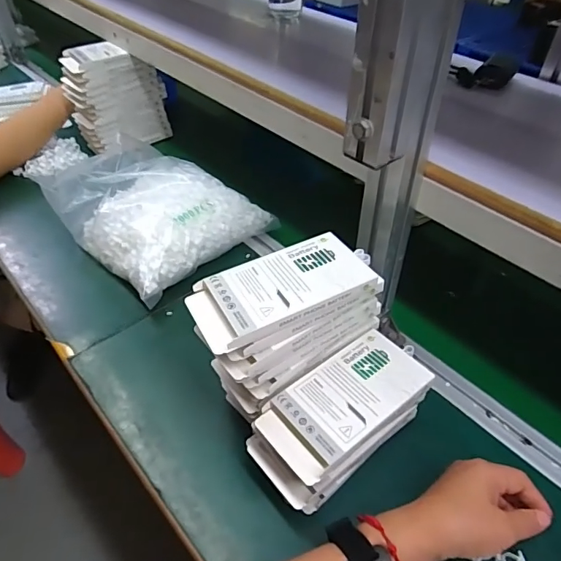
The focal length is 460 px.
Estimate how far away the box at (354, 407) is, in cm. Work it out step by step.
Edges: (278, 454), (405, 353)
Actual size ≈ 14.8 cm
Apparent size = √((405 - 278)² + (454 - 353)²) = 162 px
Distance = focal length · actual size / apparent size = 460 · 14.8 / 162 = 42.0 cm
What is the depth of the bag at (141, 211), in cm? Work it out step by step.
Edges: (38, 181), (274, 220)
Actual size ≈ 36.1 cm
Apparent size = √((274 - 38)² + (220 - 181)²) = 239 px
Distance = focal length · actual size / apparent size = 460 · 36.1 / 239 = 69.5 cm
